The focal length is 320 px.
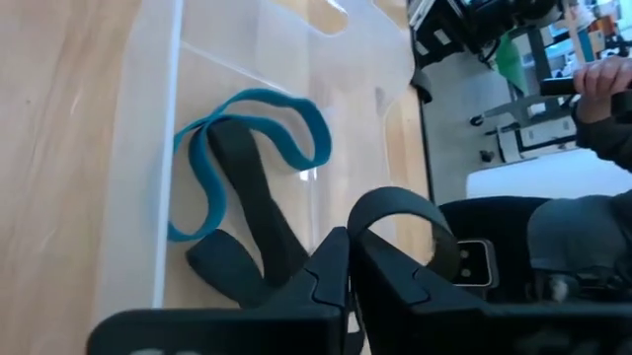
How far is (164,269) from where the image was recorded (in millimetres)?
143

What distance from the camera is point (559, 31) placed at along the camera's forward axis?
3.050 m

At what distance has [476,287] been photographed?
30.7cm

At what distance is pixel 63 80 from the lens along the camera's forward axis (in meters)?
0.131

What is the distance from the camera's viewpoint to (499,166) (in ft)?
9.577

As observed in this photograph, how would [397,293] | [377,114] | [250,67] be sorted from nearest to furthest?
[397,293] < [250,67] < [377,114]

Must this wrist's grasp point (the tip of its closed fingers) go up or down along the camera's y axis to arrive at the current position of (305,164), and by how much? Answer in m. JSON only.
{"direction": "up", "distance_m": 0.030}

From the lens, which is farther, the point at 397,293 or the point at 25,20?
the point at 25,20

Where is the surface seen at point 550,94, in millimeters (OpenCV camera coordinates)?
(428, -160, 584)

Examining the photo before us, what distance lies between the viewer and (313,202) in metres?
0.221

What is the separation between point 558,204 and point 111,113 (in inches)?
31.36

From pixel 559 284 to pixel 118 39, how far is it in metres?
0.709

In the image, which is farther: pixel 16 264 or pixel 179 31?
pixel 179 31

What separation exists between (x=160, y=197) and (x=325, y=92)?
0.156 m

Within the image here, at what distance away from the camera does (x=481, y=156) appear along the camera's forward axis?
3.412 meters

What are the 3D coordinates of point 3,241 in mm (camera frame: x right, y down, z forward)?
(-108, 21, 109)

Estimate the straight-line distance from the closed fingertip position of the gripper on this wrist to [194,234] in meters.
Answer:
0.082

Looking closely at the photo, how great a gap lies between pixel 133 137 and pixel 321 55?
6.68 inches

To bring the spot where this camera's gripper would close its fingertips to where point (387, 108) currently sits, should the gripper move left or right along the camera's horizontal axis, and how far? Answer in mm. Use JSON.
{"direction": "right", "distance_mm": 61}

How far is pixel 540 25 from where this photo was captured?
558 mm

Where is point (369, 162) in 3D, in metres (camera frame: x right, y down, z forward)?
(0.045, -0.017, 0.283)

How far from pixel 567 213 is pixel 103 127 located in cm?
77.2

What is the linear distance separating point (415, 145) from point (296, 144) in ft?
0.650

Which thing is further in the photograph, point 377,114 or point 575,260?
point 575,260

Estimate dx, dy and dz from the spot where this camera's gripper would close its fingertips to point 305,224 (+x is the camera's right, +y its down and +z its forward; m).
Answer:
(-0.019, 0.010, 0.102)

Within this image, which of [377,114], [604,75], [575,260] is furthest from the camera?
[575,260]

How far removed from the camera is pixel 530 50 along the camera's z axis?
321.3cm
